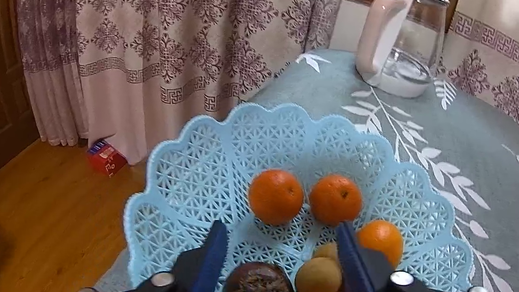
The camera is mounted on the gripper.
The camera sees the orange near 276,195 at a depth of 17.7 cm.
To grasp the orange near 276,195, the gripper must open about 3.7 cm.
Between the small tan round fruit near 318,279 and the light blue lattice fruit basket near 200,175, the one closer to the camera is the small tan round fruit.
